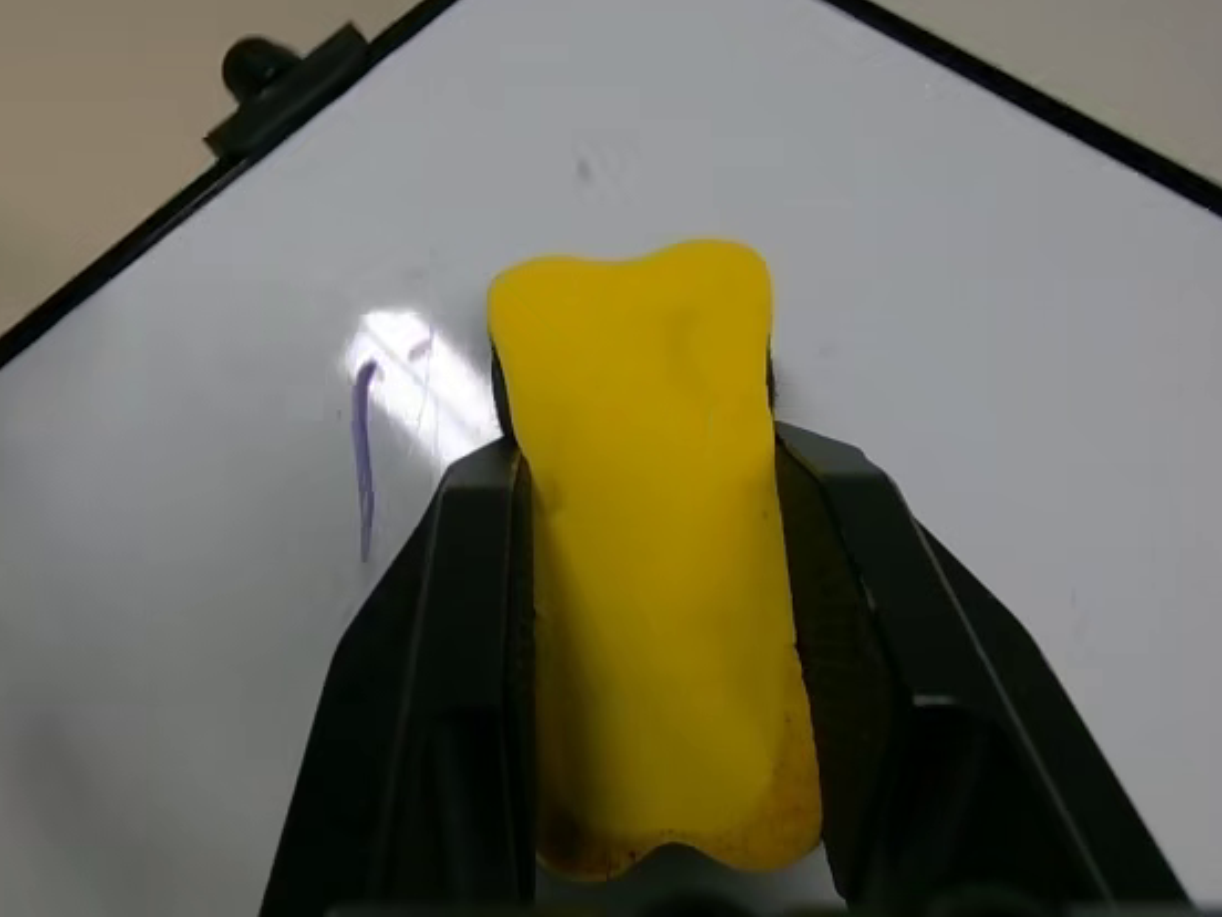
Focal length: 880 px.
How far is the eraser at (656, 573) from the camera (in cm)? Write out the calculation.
True span ≈ 6.4 cm
Edges: (625, 259), (683, 845)
Span in the image = sqrt((683 - 625)^2 + (845 - 259)^2) = 589 px
Depth = focal length * true span / span in the image = 880 * 6.4 / 589 = 9.6 cm
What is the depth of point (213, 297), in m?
0.134
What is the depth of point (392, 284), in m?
0.134
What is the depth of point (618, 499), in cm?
9.3
